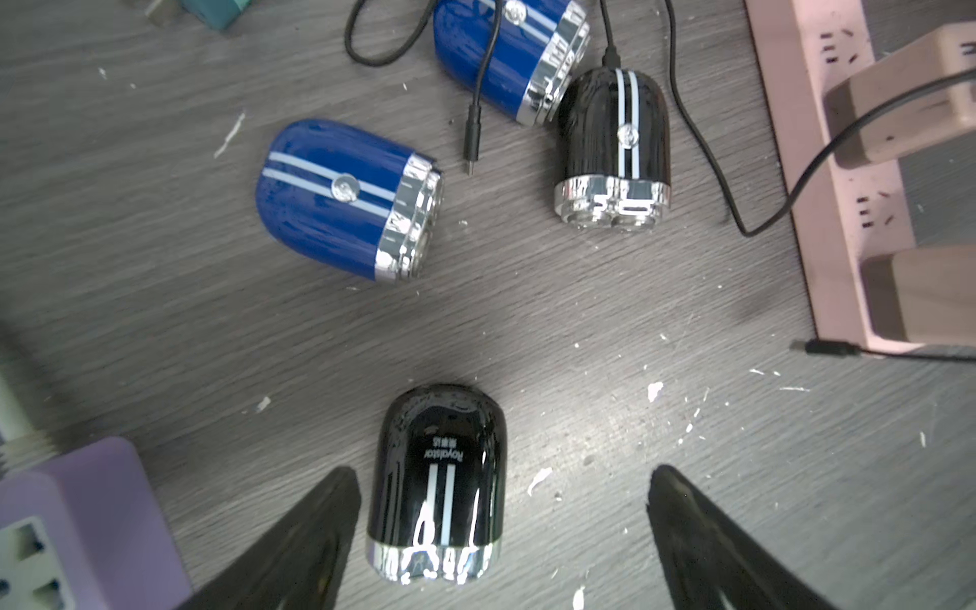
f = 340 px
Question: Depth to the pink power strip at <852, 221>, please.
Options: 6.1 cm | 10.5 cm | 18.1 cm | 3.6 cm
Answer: 18.1 cm

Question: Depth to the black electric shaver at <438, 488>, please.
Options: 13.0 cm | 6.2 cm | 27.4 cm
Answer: 13.0 cm

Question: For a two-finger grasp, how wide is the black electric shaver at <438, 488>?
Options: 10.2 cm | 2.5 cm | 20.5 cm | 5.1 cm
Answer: 5.1 cm

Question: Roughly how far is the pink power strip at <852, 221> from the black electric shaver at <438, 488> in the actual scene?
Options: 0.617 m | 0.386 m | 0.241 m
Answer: 0.241 m

